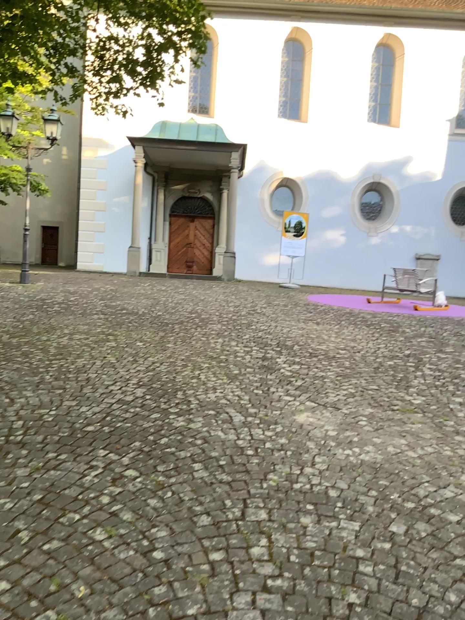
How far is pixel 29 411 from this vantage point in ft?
12.0

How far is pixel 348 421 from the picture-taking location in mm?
3920

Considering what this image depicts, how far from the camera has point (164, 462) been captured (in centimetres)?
297

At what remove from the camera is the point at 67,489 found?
2.60m

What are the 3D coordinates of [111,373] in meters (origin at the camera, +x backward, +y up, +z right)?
(-4.75, -0.65, -1.11)

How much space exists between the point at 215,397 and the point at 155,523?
199 cm

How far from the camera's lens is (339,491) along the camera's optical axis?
2.74m

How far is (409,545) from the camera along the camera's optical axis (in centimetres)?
225

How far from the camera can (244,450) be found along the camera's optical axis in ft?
10.6

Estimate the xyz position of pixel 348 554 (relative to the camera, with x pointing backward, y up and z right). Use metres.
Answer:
(-2.17, -1.06, 0.49)

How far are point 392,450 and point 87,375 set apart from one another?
269 cm

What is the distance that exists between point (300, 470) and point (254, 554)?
2.99ft

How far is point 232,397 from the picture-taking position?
435 centimetres

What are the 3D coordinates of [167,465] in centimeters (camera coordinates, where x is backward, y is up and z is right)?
(-294, -93, -37)

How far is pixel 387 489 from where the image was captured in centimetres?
279

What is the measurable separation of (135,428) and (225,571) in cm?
159

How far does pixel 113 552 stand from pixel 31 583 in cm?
33
